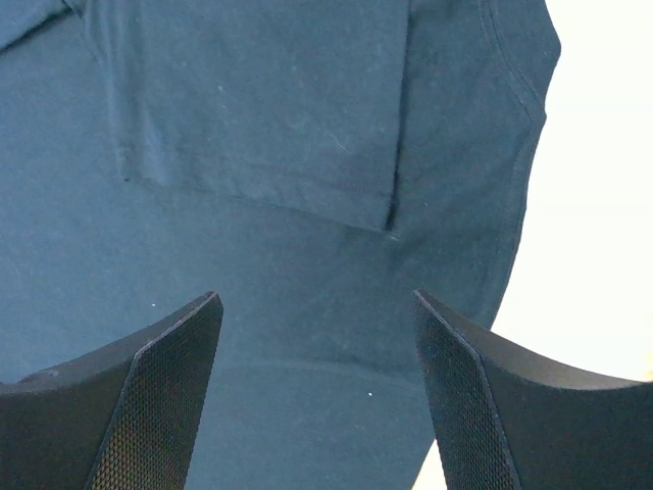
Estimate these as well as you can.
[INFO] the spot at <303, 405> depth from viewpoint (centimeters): 28.2
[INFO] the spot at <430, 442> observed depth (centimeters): 25.8
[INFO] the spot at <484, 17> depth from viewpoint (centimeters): 19.4
